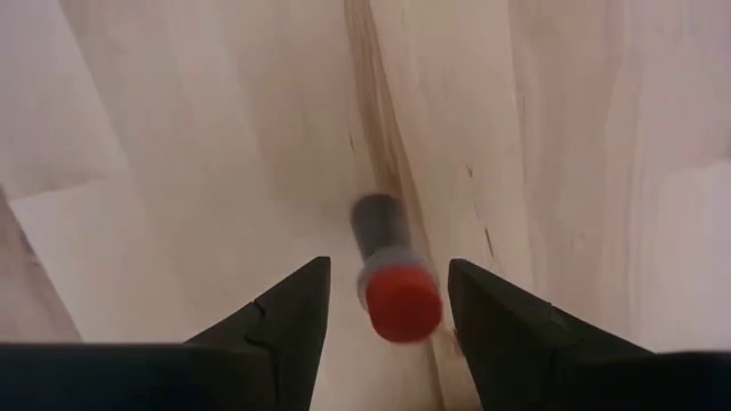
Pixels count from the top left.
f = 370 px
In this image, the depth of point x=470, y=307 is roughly 8.9 cm.
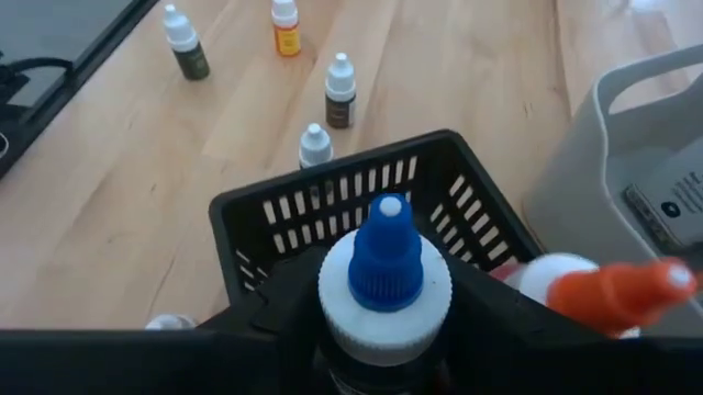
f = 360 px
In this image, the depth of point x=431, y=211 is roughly 18.5 cm.
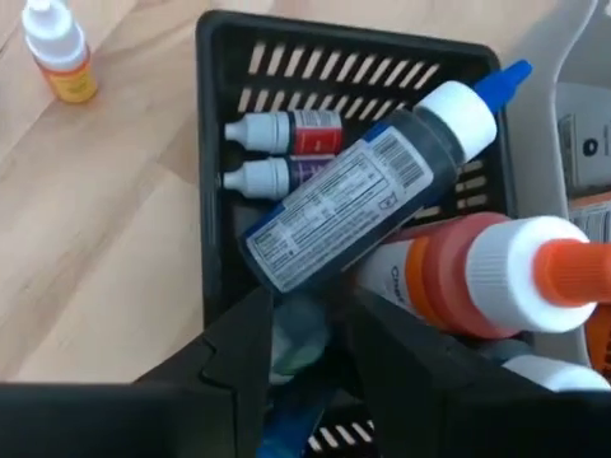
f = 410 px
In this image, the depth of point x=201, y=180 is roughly 12.1 cm.
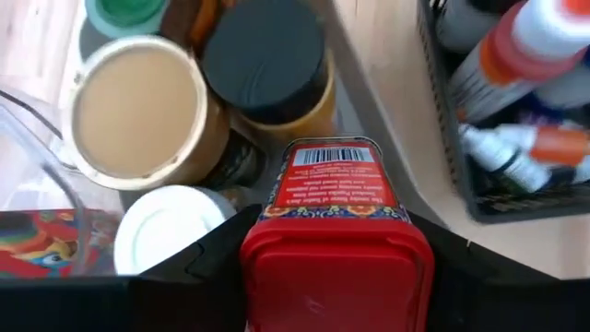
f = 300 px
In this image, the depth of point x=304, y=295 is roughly 7.0 cm.
